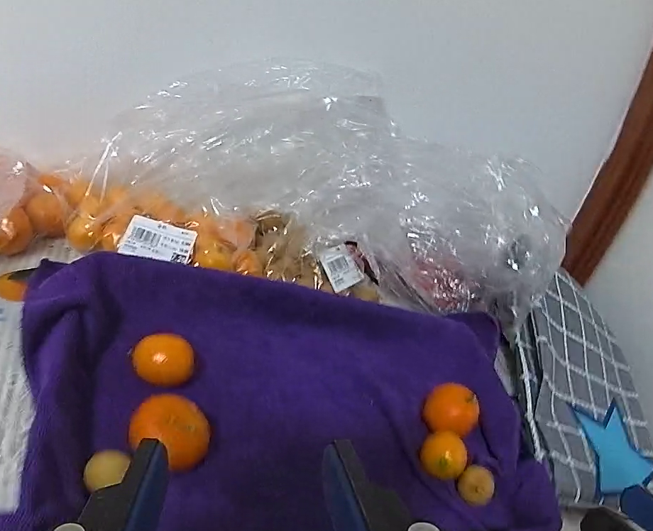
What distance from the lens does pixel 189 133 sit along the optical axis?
0.359 m

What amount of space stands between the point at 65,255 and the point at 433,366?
0.325 m

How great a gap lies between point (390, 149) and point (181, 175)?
0.198 metres

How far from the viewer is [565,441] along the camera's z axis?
341mm

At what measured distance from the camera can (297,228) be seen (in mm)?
392

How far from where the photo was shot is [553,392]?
38.8 cm

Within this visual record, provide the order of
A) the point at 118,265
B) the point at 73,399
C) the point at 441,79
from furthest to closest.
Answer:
the point at 441,79 > the point at 118,265 > the point at 73,399

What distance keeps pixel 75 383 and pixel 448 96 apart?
0.474 meters

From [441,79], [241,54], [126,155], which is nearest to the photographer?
[126,155]

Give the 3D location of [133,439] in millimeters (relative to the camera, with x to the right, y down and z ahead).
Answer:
(-94, 85, 188)

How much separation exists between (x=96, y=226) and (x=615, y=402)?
1.916 ft

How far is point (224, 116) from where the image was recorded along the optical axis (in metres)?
0.365

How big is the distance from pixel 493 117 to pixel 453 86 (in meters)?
0.079

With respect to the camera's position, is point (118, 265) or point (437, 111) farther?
point (437, 111)

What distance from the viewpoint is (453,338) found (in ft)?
1.238

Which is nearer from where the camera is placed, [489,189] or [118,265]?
[118,265]

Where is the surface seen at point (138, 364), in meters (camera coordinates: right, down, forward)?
(-0.108, 0.056, 0.231)

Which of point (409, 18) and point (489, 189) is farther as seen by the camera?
point (409, 18)

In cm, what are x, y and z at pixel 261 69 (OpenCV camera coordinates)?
(-5.1, -18.0, 36.8)

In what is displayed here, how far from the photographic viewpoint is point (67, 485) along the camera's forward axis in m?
0.154

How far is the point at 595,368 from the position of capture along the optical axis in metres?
0.449

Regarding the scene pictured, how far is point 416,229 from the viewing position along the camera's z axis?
434 millimetres

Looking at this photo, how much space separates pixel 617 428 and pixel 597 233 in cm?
36.0
